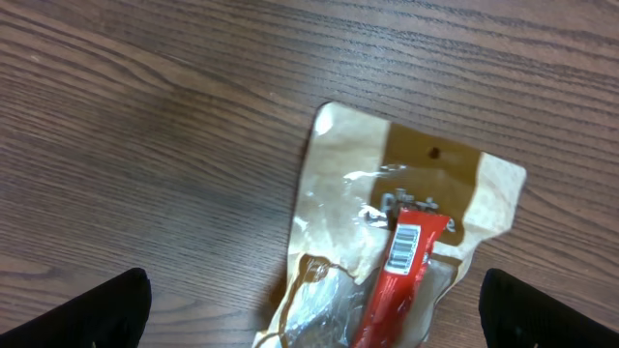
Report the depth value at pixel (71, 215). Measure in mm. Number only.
208
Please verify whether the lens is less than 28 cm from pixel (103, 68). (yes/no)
yes
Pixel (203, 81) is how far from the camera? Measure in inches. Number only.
7.4
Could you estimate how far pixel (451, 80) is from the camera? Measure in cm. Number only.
19.8
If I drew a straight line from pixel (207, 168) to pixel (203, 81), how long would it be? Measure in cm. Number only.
5.5
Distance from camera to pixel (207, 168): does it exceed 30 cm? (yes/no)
no
